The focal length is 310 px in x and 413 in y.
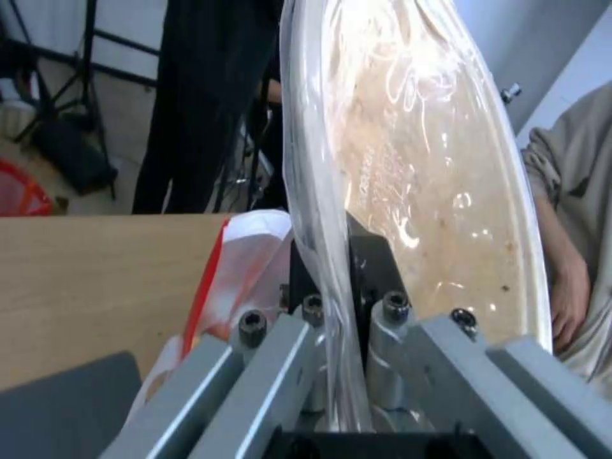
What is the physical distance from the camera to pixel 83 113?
6.169 feet

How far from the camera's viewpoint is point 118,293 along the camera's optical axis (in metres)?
0.511

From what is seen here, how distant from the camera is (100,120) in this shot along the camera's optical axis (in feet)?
6.027

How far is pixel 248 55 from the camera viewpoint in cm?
91.8

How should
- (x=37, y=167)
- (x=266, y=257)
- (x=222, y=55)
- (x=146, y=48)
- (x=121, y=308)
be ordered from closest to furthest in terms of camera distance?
(x=266, y=257) → (x=121, y=308) → (x=222, y=55) → (x=37, y=167) → (x=146, y=48)

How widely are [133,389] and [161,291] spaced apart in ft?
0.483

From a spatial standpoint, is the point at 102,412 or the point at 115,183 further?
the point at 115,183

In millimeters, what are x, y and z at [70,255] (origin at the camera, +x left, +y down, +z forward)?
(386, 30, 509)

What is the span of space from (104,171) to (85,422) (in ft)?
5.300

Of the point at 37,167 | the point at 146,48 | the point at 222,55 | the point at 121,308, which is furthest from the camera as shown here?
the point at 146,48

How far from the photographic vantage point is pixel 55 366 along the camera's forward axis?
407mm

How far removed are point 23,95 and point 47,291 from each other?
1790 millimetres

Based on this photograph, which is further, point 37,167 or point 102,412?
point 37,167

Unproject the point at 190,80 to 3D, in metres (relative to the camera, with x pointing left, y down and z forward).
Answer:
(0.342, -0.339, 0.931)

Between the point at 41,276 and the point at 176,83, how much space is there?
63.0 centimetres

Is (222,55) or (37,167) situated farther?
(37,167)

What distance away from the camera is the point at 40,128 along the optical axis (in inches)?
64.54

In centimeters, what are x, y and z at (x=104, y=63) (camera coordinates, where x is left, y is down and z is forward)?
(149.9, -94.2, 231.3)

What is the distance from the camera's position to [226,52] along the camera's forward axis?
0.894 m

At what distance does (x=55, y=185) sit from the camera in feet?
5.217

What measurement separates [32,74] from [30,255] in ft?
6.338

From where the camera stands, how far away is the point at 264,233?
0.369m

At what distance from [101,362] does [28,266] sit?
6.52 inches
